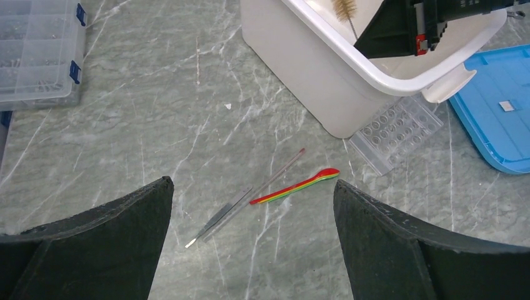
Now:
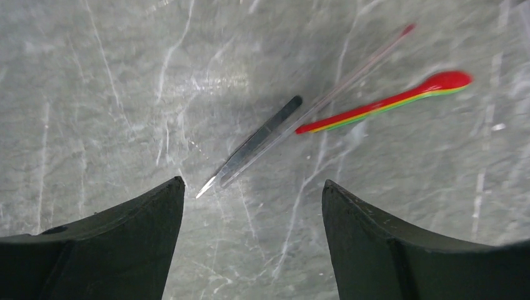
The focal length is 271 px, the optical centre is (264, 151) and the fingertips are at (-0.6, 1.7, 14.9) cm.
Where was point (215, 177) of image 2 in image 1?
[198, 235]
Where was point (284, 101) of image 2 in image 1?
[242, 187]
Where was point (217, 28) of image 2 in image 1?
[206, 151]
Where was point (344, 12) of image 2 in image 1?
[270, 144]
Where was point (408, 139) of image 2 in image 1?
[316, 206]
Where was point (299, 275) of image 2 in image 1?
out of view
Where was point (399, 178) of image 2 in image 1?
[317, 232]
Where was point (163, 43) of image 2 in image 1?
[177, 158]
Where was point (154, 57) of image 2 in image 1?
[171, 165]
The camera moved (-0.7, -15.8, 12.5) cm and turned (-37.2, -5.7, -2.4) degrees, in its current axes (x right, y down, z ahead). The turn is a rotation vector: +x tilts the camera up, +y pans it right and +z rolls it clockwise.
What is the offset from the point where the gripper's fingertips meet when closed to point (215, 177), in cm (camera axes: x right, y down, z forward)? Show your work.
In image 1: (198, 235)
Lens distortion: small
Without the rotation = (198, 235) rotated by (37.2, 5.7, 2.4) degrees = (226, 50)
Parallax in y = 50 - 177 = -127 px
Pixels from centre = 50 - 151 = -101 px
Depth = (focal length * move down - pixels from centre * move ahead) / parallax = (271 * (-15.8) - (-101) * 12.5) / (-127) = (-4281.8 - (-1262.5)) / (-127) = -3019.3 / (-127) = 23.8 cm
Right of the camera = (x - centre x) * depth / focal length = (215 - 264) * 23.8 / 271 = -4.3 cm
Down from the camera = (y - centre y) * depth / focal length = (177 - 151) * 23.8 / 271 = 2.3 cm
From the fingertips = (right, down, depth) - fingertips = (-4.3, 2.3, 23.8) - (-0.6, 1.7, 14.9) = (-3.7, 0.6, 8.9) cm
Is that point where the fingertips would close? no
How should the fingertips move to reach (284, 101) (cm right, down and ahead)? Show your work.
In image 1: (242, 187)
Lens distortion: small
Without the rotation = (242, 187) rotated by (37.2, 5.7, 2.4) degrees = (271, -4)
Parallax in y = -4 - 101 = -105 px
Pixels from centre = -4 - 151 = -155 px
Depth = (focal length * move down - pixels from centre * move ahead) / parallax = (271 * (-15.8) - (-155) * 12.5) / (-105) = (-4281.8 - (-1937.5)) / (-105) = -2344.3 / (-105) = 22.3 cm
Right of the camera = (x - centre x) * depth / focal length = (284 - 264) * 22.3 / 271 = 1.6 cm
Down from the camera = (y - centre y) * depth / focal length = (101 - 151) * 22.3 / 271 = -4.1 cm
From the fingertips = (right, down, depth) - fingertips = (1.6, -4.1, 22.3) - (-0.6, 1.7, 14.9) = (2.2, -5.8, 7.4) cm
Is that point where the fingertips would close? no
